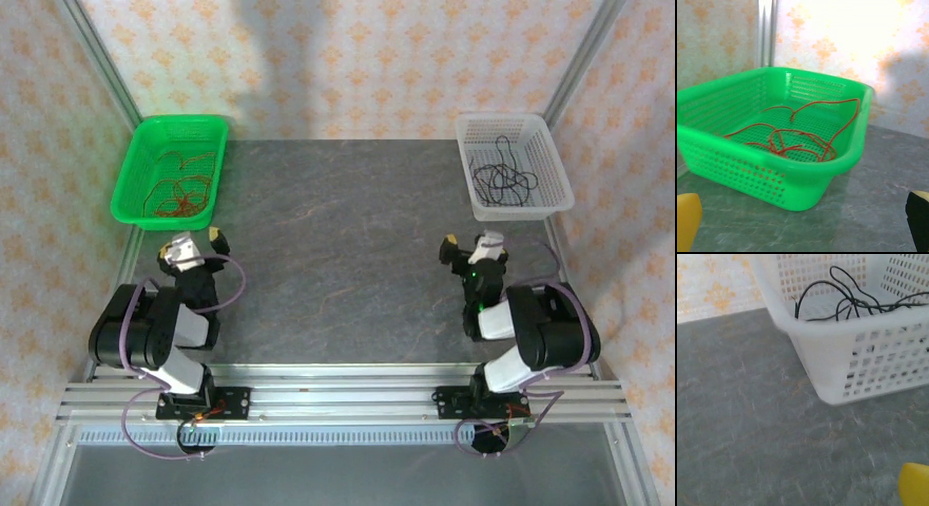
the point at x=746, y=478 z-depth ... 7.3 inches
the point at x=901, y=266 range from camera ... 16.3 inches
farther from viewpoint the point at x=745, y=475 vs the point at x=913, y=481 ... the point at x=745, y=475
